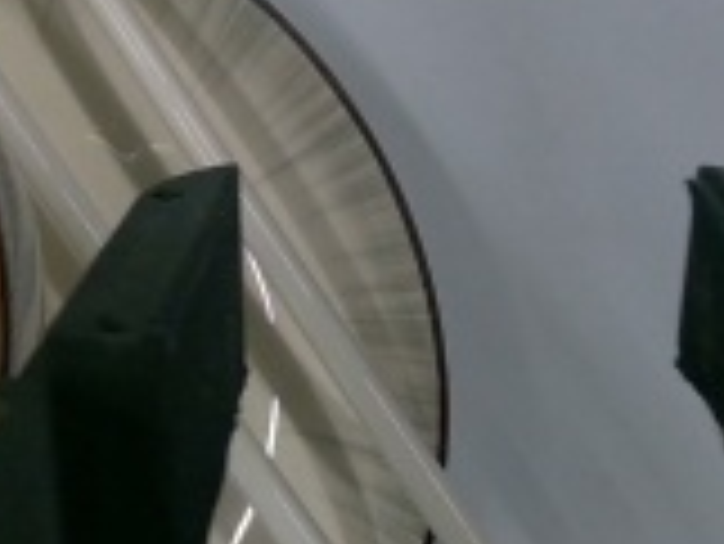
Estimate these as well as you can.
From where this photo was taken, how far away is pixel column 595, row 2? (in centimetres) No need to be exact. Roughly 19 centimetres from the viewpoint.
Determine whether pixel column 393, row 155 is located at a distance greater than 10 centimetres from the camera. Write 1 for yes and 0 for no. 1
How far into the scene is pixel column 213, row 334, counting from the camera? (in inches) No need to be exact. Approximately 3 inches.
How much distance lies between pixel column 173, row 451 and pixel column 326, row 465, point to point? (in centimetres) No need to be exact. 10 centimetres
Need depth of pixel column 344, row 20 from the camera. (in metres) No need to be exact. Somewhere near 0.18 metres.
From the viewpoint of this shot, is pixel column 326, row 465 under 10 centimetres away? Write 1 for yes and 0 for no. 0
